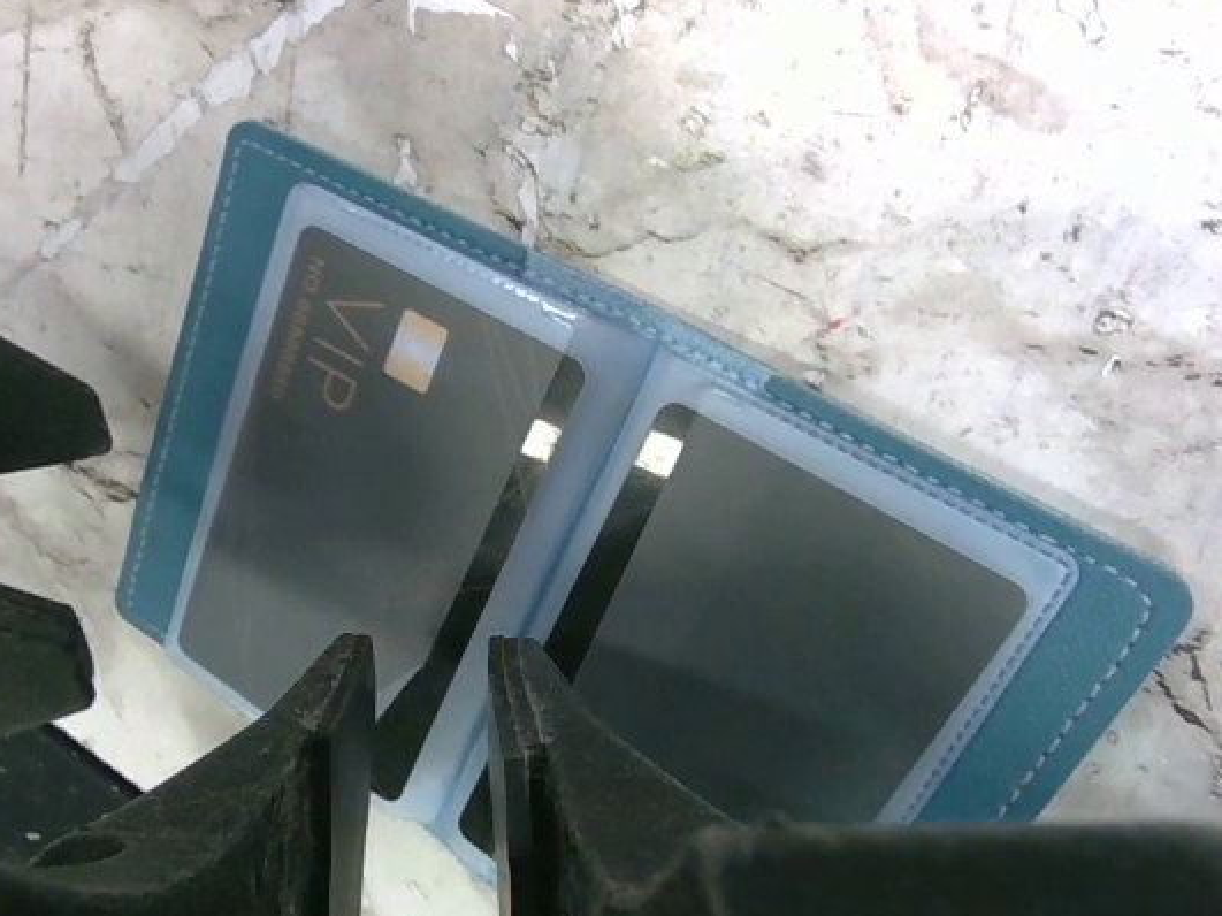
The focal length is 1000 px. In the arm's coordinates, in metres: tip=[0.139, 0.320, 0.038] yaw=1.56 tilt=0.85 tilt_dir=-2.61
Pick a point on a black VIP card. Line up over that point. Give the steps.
Black VIP card: at (408, 390)
Spot straight below the gripper: (481, 634)
Gap right in the picture ≈ -0.012 m
Gap up in the picture ≈ 0.039 m
Picture right, in the arm's axes = (cos(yaw), sin(yaw)) = (cos(1.56), sin(1.56)) = (0.011, 1.000)
Picture up, in the arm's axes = (-sin(yaw), cos(yaw)) = (-1.000, 0.011)
Move = gap right × picture right + gap up × picture up = -0.012 × (0.011, 1.000) + 0.039 × (-1.000, 0.011) = (-0.039, -0.012) m
Target = tip + move = (0.139, 0.320) + (-0.039, -0.012) = (0.100, 0.308) m
Length of the move = √((-0.039)² + (-0.012)²) = 0.041 m
Lined up already (within 0.02 m)? 0.041 ≥ 0.02, so no
